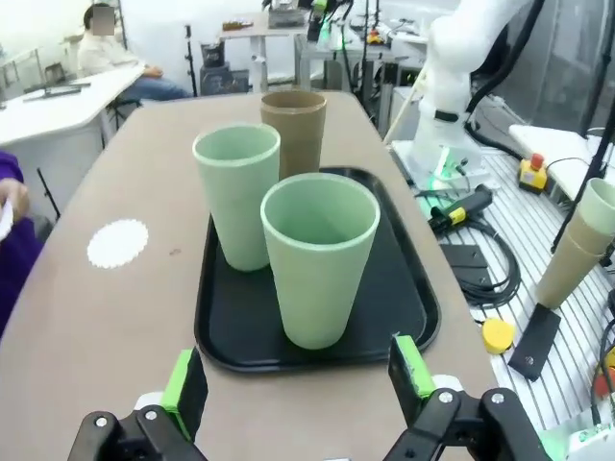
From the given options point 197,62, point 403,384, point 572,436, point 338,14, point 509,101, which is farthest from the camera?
point 509,101

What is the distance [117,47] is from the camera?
208.7 cm

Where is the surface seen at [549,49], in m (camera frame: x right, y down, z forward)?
(2.317, -1.762, 2.386)

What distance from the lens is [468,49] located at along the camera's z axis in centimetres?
56.8

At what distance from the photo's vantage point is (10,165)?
0.456 m

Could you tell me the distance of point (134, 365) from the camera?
0.317 m

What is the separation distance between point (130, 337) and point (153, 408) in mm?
291

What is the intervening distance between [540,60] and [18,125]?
396.9cm

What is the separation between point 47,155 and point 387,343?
3.365 metres

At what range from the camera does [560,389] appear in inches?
16.06

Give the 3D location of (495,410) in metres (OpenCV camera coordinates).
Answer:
(0.059, 0.055, 0.088)

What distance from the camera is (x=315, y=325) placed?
0.298 meters

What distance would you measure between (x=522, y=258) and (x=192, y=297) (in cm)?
63.5

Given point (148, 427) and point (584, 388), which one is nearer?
point (148, 427)

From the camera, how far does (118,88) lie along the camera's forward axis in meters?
1.040

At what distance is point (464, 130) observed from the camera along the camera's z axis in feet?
2.545

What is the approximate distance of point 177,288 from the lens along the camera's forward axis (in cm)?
39.4

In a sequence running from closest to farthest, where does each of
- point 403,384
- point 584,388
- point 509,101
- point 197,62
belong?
point 403,384 < point 584,388 < point 197,62 < point 509,101

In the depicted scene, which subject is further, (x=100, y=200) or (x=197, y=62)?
(x=197, y=62)

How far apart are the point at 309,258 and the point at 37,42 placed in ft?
17.750

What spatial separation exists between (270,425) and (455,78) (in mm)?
747

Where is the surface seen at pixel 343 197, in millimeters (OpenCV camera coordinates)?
(31, -31, 284)
